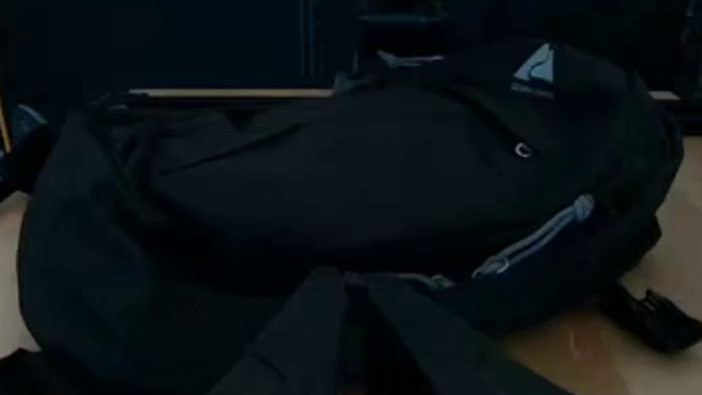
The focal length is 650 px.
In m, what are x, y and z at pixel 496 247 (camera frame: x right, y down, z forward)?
(0.075, 0.026, 0.349)

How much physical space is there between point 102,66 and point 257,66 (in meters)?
0.371

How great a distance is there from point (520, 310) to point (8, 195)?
0.458 m

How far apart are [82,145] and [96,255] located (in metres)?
0.081

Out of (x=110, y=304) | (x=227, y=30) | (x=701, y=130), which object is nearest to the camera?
(x=110, y=304)

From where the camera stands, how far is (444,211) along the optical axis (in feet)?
1.130

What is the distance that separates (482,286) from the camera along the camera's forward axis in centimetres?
34.4

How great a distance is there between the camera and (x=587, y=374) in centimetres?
36.4

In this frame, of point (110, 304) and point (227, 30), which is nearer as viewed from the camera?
point (110, 304)

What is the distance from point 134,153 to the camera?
0.354 metres

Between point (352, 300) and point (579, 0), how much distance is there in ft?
4.114

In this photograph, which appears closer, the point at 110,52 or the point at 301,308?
the point at 301,308

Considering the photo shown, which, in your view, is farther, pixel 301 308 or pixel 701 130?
pixel 701 130

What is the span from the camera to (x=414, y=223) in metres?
0.337

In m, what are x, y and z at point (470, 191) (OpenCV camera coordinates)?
(0.063, -0.003, 0.358)

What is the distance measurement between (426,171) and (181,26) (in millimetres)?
1181

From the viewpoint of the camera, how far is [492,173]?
1.216 feet

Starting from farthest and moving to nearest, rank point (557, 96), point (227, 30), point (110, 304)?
1. point (227, 30)
2. point (557, 96)
3. point (110, 304)

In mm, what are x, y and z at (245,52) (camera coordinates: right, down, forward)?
(-238, -325, 1421)

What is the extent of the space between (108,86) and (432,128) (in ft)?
4.131

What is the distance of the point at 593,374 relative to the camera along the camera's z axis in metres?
0.364

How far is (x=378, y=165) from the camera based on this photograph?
1.193ft

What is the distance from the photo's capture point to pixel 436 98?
1.355ft
